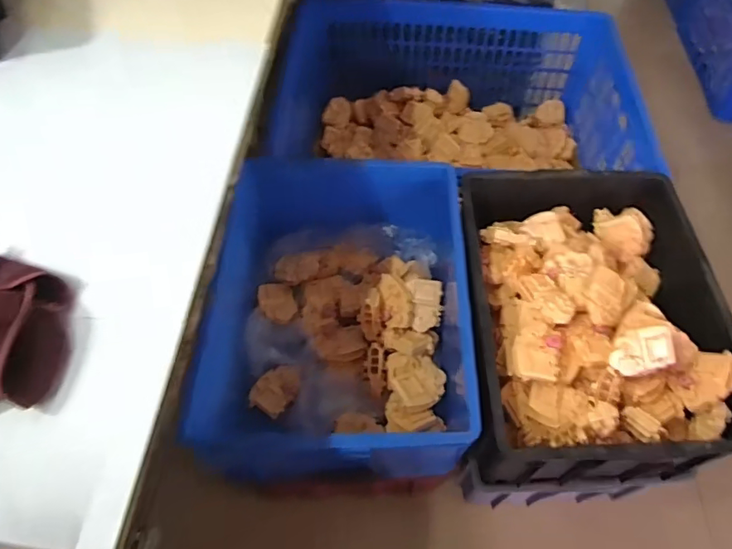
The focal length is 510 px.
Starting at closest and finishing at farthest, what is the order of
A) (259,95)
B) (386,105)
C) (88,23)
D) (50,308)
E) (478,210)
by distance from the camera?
(50,308)
(259,95)
(88,23)
(478,210)
(386,105)

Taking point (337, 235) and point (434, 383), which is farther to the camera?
point (337, 235)

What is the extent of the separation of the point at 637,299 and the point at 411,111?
0.831 meters

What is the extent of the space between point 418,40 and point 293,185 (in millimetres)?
673

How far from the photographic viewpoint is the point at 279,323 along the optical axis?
0.957 m

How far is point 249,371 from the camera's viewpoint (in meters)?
0.918

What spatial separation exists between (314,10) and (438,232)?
663mm

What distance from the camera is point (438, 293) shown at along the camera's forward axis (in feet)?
2.989

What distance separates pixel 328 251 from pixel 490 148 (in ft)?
2.008

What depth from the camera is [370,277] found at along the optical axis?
1004mm

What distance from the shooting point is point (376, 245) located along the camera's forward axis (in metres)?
1.058

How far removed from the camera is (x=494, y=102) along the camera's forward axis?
1.487 m

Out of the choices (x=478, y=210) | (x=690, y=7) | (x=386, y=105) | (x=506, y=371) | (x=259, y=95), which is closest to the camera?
(x=259, y=95)

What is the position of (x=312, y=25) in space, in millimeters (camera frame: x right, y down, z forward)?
(-130, -613, 1272)

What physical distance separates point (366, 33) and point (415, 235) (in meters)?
0.621

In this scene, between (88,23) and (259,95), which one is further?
(88,23)

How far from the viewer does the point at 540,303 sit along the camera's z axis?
0.780 meters

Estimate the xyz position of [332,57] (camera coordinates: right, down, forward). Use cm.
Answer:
(-8.7, -57.1, 135.5)

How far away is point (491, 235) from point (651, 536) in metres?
0.716

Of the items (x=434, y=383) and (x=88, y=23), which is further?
(x=434, y=383)

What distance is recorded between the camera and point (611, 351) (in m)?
0.739

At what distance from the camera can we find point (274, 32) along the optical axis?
2.155 feet

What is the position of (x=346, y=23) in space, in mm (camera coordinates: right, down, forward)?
(-48, -643, 1317)
